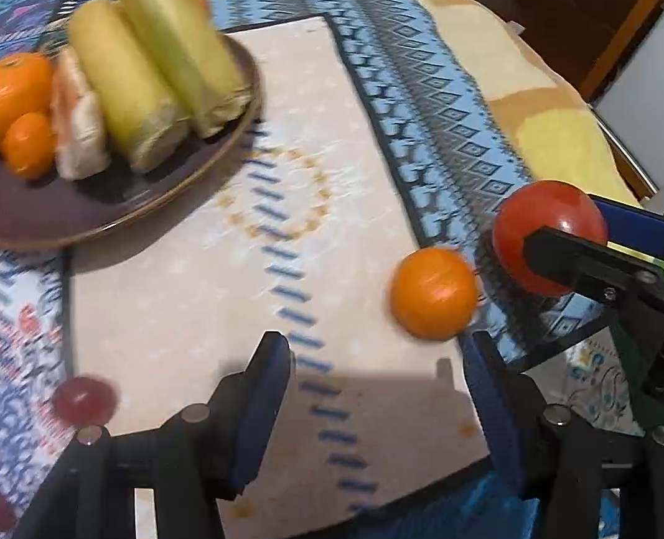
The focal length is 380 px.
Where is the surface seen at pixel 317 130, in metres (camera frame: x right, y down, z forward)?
(-0.009, -0.074, 0.195)

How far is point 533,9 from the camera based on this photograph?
1.452 metres

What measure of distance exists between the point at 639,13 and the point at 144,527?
1.330 m

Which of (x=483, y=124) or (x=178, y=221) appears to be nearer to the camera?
(x=178, y=221)

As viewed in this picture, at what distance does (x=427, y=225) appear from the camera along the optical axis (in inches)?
7.09

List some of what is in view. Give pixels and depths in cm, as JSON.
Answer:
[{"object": "tomato", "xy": [527, 214], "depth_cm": 12.9}, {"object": "loose orange", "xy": [433, 293], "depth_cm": 13.9}, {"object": "brown plate", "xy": [86, 209], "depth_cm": 15.0}, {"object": "cloth", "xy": [315, 165], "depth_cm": 18.6}]

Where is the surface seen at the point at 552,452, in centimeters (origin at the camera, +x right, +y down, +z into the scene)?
(4.2, 3.8, 6.1)

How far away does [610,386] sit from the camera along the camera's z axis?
6.13 inches

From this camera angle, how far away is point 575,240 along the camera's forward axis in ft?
0.346

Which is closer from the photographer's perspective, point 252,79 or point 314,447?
point 314,447

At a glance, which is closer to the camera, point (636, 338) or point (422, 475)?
point (636, 338)

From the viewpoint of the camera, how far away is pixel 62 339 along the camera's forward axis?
13.4cm

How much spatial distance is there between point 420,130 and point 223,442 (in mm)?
190

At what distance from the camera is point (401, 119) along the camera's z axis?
0.670ft

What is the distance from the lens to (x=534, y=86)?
24.4cm

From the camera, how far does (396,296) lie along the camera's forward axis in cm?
14.8

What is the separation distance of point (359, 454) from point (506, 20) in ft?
6.404
